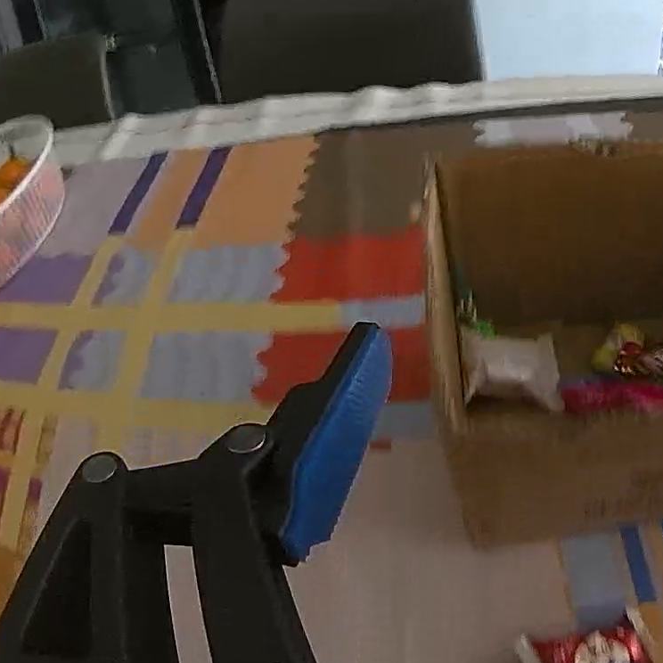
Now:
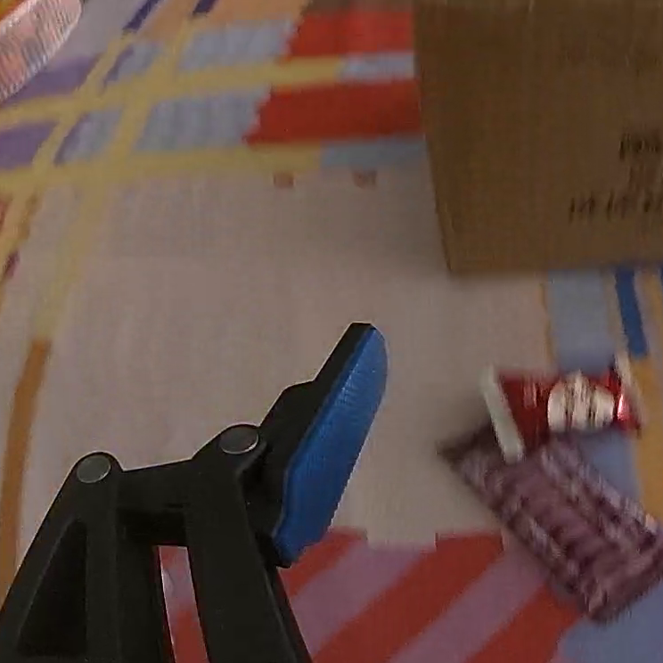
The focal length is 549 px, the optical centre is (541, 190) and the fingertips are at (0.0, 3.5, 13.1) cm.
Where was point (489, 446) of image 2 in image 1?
out of view
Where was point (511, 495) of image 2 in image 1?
out of view
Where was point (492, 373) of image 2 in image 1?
[524, 640]
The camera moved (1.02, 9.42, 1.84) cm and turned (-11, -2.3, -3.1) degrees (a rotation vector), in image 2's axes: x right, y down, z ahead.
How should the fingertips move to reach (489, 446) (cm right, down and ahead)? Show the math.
Match in image 1: out of view, so can't triangulate
Estimated depth ~ 19.9 cm
Right of the camera ~ -2.0 cm
Down from the camera ~ 10.1 cm
Offset = (right, down, depth) - fingertips = (-2.0, 10.1, 19.9) - (0.0, 3.5, 13.1) = (-2.0, 6.6, 6.8) cm
Between the fingers? no
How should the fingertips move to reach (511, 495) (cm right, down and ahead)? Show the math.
Match in image 1: out of view, so can't triangulate
Estimated depth ~ 18.7 cm
Right of the camera ~ -1.2 cm
Down from the camera ~ 11.7 cm
Offset = (right, down, depth) - fingertips = (-1.2, 11.7, 18.7) - (0.0, 3.5, 13.1) = (-1.2, 8.2, 5.6) cm
Between the fingers? no
